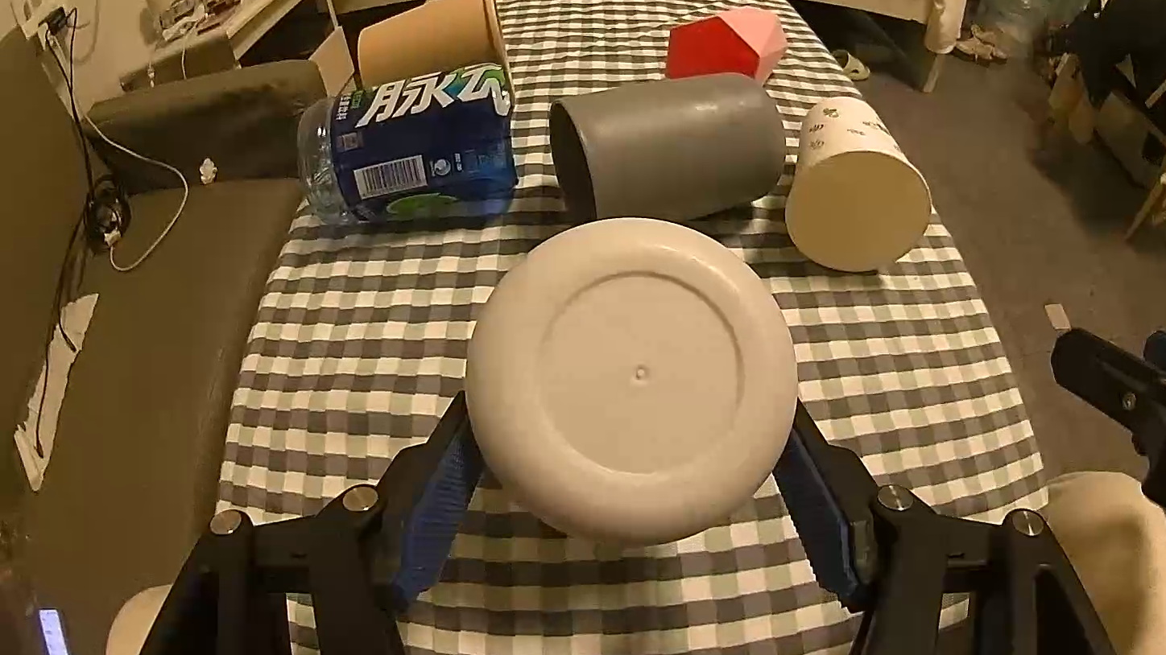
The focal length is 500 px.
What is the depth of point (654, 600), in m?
0.146
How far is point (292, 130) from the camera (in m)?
0.543
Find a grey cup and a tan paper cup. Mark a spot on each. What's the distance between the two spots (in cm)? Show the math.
Grey cup: pixel (664, 149), depth ≈ 20.1 cm
Tan paper cup: pixel (856, 203), depth ≈ 20.8 cm
Difference in the image plane ≈ 9.1 cm
Depth difference = 20.8 − 20.1 = 0.7 cm
Distance = √(difference in the image plane² + depth difference²) = √(9.1² + 0.7²) = 9.1 cm
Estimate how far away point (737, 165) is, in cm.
21.4
